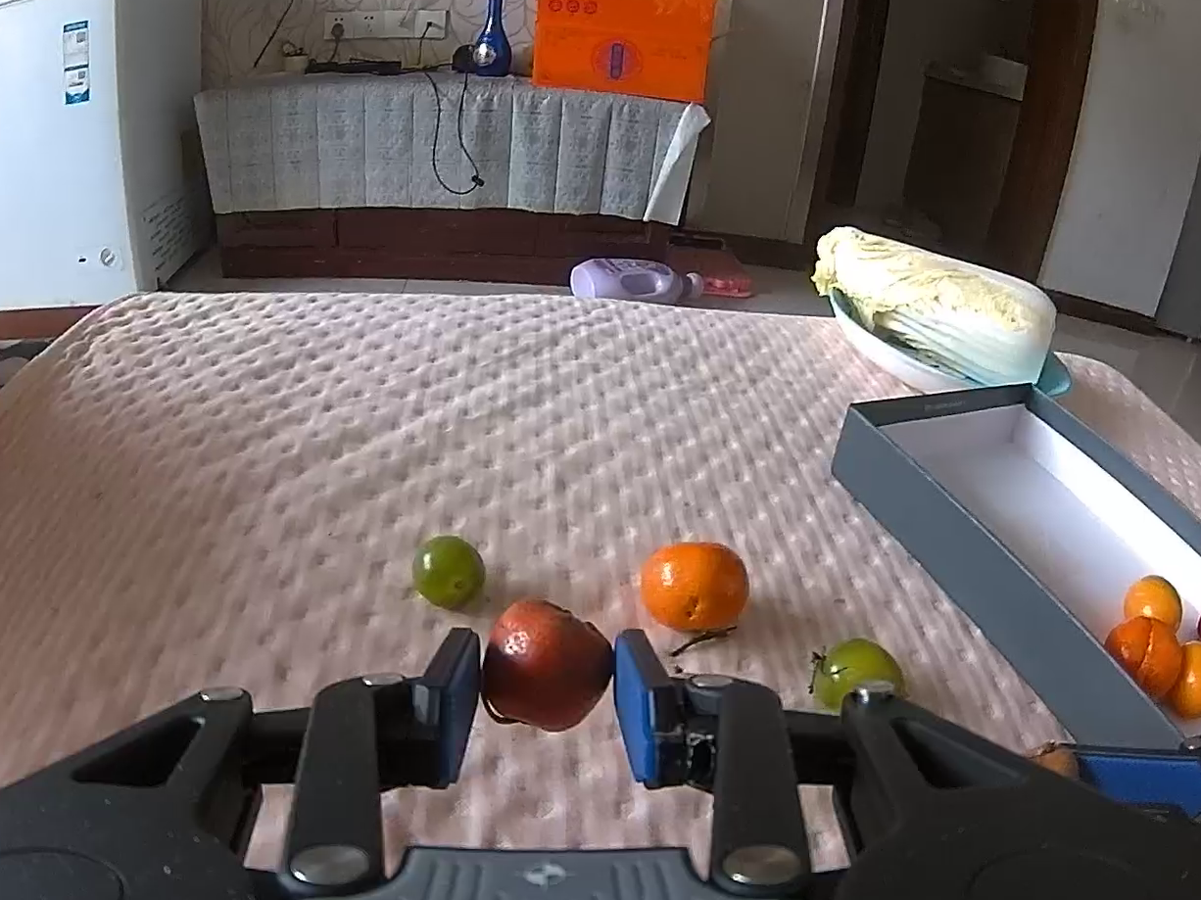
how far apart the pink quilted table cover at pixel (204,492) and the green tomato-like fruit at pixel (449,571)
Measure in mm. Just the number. 137
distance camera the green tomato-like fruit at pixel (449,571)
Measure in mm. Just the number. 267
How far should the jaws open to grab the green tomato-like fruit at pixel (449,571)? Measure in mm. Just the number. 27
